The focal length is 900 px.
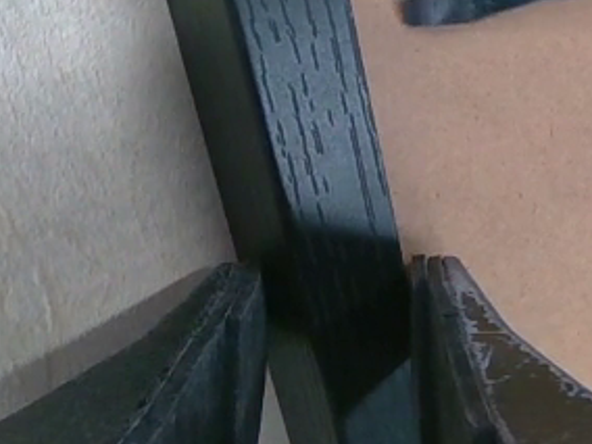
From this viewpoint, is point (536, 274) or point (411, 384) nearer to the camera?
point (411, 384)

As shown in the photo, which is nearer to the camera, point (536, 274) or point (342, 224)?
point (342, 224)

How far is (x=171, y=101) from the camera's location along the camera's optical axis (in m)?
0.14

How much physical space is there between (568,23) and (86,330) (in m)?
0.10

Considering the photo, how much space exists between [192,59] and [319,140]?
0.02m

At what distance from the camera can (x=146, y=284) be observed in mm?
151

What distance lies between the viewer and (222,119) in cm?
13.5

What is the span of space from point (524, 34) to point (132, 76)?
6.7cm

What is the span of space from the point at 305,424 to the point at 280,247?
0.04 meters

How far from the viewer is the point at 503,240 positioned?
0.16 m

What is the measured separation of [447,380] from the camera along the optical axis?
93mm

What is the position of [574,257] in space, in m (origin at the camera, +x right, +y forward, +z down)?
(0.055, 0.174, 0.007)

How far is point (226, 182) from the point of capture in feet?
0.47

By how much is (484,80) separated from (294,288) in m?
0.05

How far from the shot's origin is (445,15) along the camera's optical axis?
140 mm

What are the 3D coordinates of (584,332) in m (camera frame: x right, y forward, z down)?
(0.059, 0.181, 0.022)

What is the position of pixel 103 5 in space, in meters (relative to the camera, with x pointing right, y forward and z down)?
(-0.028, 0.134, -0.032)

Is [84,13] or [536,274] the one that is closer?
[84,13]

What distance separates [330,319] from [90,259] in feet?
0.13

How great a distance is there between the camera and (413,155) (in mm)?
150

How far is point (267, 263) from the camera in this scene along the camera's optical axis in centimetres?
14.3
